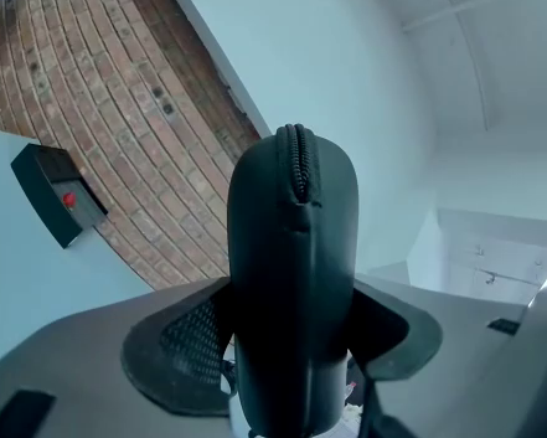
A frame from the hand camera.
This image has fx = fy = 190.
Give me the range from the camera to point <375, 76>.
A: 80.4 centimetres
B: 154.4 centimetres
A: 80.4 centimetres
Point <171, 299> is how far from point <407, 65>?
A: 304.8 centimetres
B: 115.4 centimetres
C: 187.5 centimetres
C: 187.5 centimetres
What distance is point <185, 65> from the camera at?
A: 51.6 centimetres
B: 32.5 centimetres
A: 51.6 centimetres
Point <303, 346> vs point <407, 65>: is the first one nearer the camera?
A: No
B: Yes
B: Yes
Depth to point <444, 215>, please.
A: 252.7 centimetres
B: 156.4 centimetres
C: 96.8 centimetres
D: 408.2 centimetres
C: 96.8 centimetres
